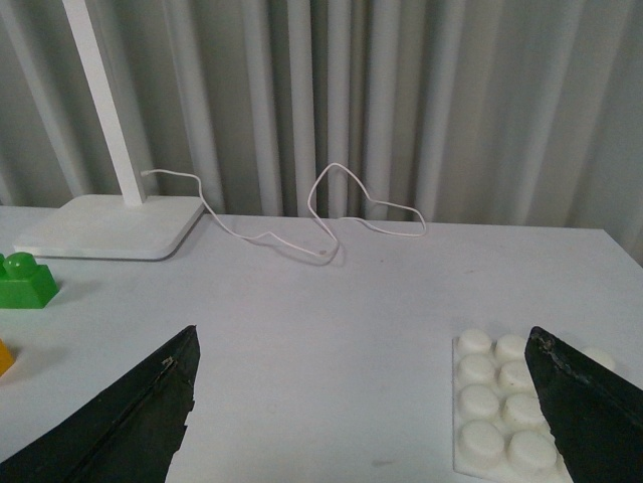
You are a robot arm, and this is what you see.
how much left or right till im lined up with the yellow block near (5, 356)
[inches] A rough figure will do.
11 to the left
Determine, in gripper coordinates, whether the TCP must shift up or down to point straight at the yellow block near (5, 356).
down
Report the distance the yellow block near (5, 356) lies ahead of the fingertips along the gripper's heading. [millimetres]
175
